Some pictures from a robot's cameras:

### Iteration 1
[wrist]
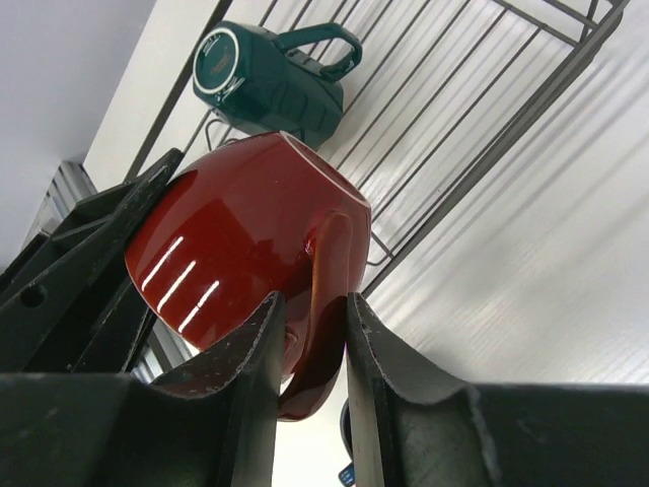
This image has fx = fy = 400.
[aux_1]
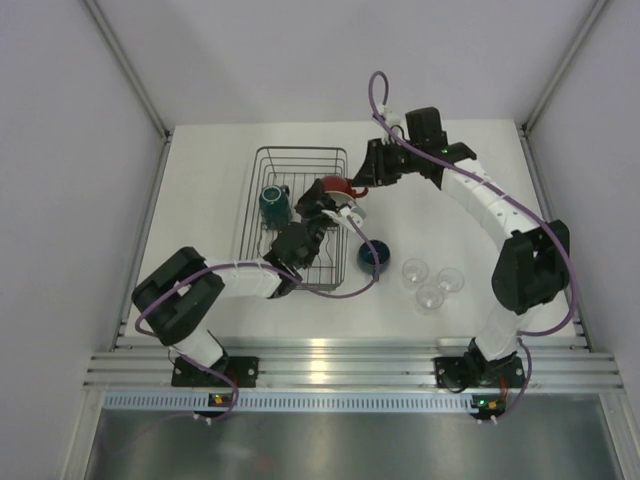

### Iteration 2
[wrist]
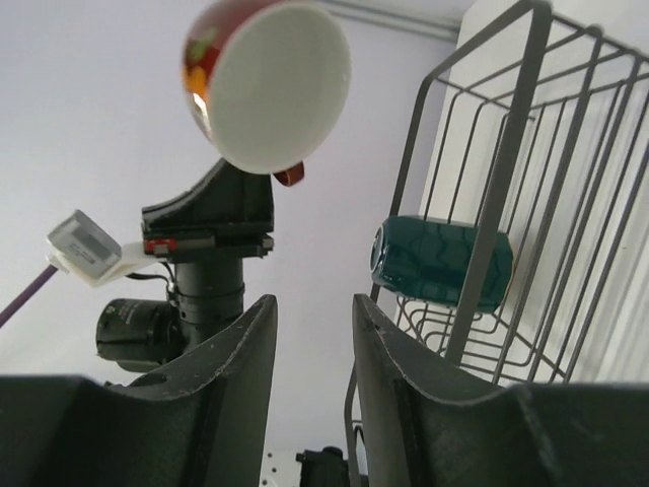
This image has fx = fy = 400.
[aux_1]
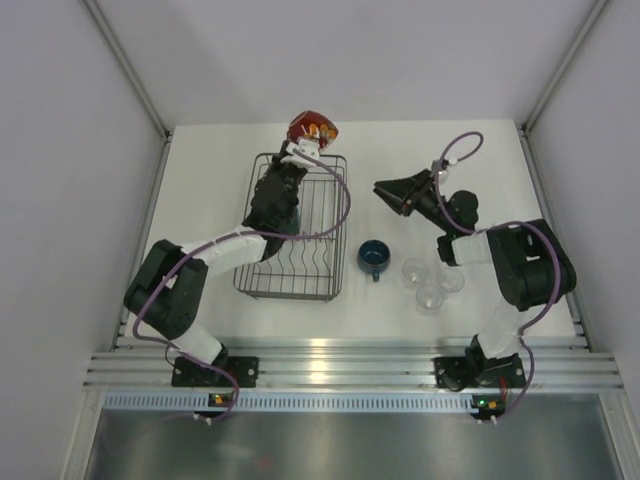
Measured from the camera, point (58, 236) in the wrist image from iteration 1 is 0.19m away.
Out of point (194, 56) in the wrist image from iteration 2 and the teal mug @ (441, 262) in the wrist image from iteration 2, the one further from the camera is the teal mug @ (441, 262) in the wrist image from iteration 2.
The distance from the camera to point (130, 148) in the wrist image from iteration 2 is 0.81m.
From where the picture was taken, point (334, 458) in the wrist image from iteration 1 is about 0.38m away.
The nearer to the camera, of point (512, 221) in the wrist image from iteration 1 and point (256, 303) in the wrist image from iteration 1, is point (256, 303) in the wrist image from iteration 1.
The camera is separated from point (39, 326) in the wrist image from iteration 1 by 0.15m.
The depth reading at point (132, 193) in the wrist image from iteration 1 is 0.16m.
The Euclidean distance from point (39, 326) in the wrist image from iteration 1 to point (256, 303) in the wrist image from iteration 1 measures 0.09m.
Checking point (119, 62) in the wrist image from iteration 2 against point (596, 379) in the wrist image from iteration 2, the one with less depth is point (596, 379) in the wrist image from iteration 2.
